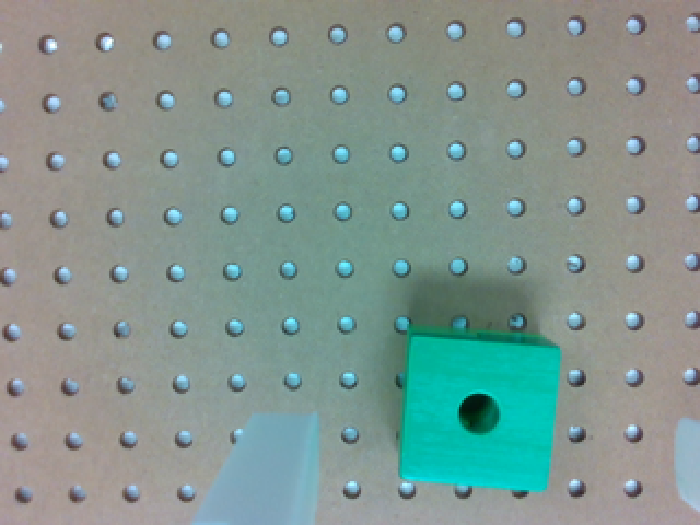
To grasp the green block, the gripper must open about 5.9 cm.
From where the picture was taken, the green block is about 26.9 cm away.
